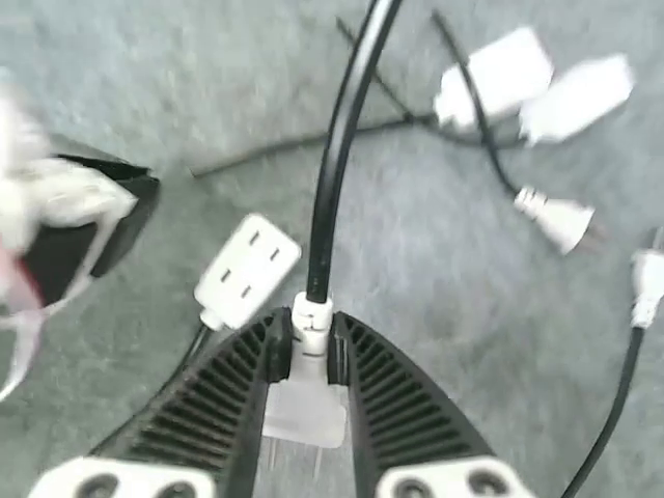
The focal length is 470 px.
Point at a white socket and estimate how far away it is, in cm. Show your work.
Pixel: (246, 273)
Endpoints: (205, 323), (279, 229)
Span in pixels = √((279 - 205)² + (323 - 229)²) = 120 px
True span ≈ 5.9 cm
Distance = focal length · true span / span in pixels = 470 · 5.9 / 120 = 23.1 cm
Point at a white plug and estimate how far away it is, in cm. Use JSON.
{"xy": [304, 399], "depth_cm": 13.4}
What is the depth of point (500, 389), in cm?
24.7
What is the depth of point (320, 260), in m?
0.114
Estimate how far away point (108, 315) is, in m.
0.230
